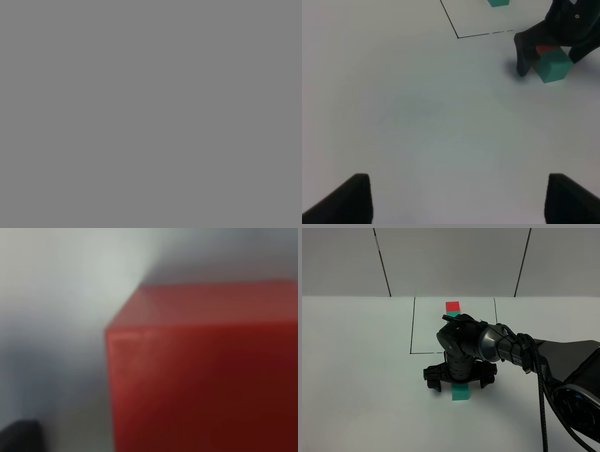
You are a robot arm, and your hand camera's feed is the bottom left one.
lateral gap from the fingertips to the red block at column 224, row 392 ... left by 0.002 metres
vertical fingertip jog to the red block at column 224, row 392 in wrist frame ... up by 0.028 metres
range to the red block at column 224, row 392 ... 0.088 metres
